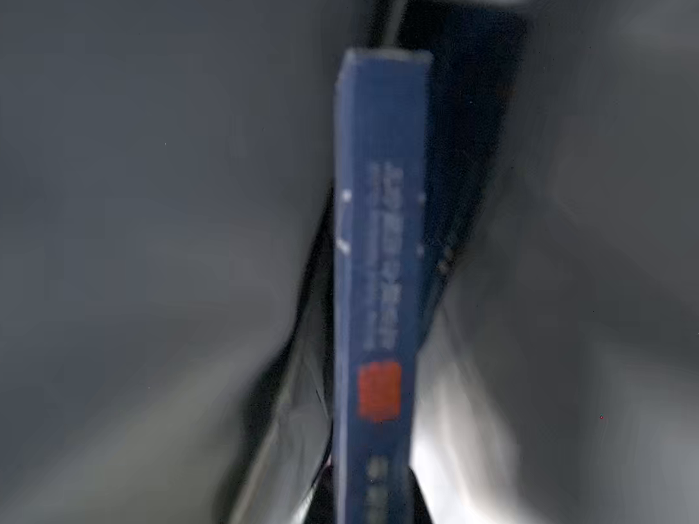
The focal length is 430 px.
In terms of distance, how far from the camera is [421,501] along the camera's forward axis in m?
0.079

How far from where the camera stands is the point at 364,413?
0.199ft

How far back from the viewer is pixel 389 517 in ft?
0.213

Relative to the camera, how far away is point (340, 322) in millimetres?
60
